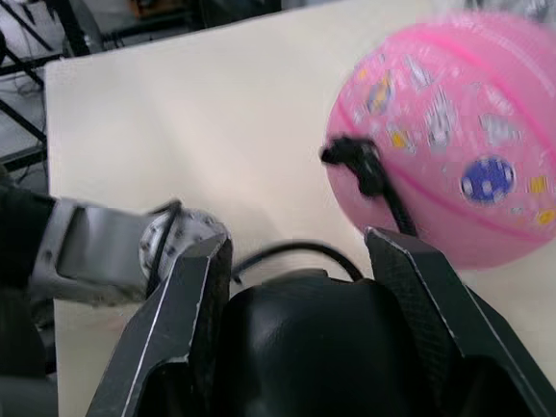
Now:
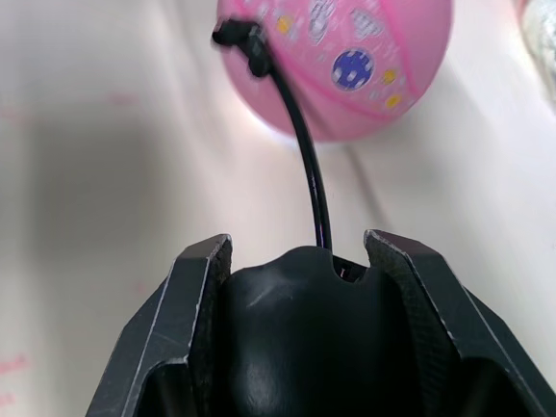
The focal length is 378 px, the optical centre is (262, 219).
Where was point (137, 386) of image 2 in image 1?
on the gripper
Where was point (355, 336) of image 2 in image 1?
on the gripper
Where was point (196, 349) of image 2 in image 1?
on the gripper
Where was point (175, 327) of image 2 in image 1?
on the gripper
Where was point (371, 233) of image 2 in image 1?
on the gripper
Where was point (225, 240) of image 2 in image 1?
on the gripper
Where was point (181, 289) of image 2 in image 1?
on the gripper
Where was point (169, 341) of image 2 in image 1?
on the gripper
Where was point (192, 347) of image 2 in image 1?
on the gripper
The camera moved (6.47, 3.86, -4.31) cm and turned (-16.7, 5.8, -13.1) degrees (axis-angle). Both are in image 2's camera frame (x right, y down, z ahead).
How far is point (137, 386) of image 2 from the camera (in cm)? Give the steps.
Match in image 1: it moves with the camera, so can't triangulate
Depth ≈ 5.5 cm
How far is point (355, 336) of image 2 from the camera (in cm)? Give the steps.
Match in image 1: it moves with the camera, so can't triangulate
Depth ≈ 7.3 cm
